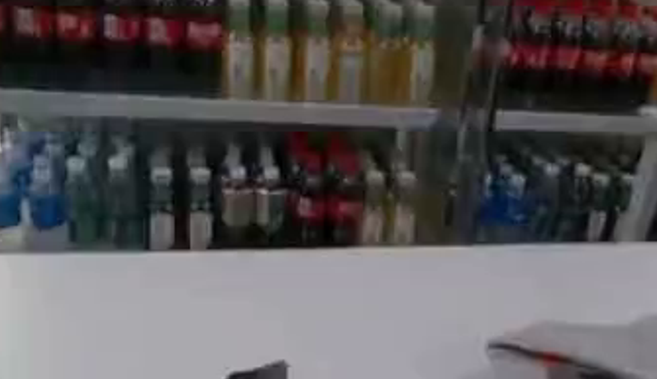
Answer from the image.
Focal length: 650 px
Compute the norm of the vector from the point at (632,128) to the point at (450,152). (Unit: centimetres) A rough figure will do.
distance from the point at (632,128) to the point at (450,152) is roughly 44 cm

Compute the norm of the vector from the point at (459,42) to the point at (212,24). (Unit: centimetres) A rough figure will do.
distance from the point at (459,42) to the point at (212,24) is roughly 47 cm

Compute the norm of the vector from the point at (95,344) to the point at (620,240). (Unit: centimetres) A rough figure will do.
distance from the point at (95,344) to the point at (620,240) is roughly 121 cm

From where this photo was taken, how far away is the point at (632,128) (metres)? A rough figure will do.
From the lens, the point at (632,128) is about 1.39 m away.

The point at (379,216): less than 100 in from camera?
yes

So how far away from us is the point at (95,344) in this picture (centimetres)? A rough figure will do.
Looking through the camera, the point at (95,344) is about 42 cm away.

